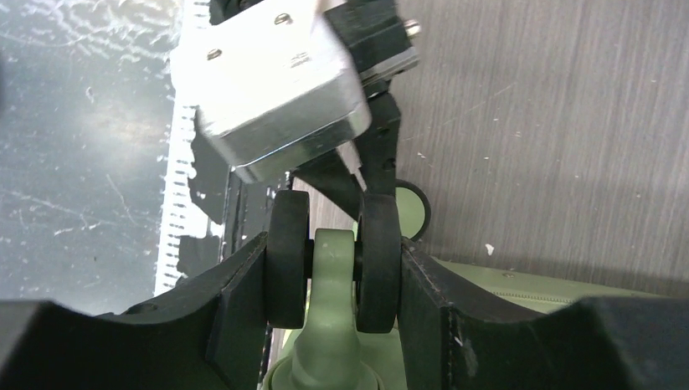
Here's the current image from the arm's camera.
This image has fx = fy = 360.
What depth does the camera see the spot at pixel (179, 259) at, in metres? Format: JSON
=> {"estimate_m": 0.371}
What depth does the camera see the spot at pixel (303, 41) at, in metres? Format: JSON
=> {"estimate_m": 0.087}
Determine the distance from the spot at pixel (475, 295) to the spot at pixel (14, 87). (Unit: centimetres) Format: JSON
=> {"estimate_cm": 50.4}
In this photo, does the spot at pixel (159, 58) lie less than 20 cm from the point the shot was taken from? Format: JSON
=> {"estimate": false}
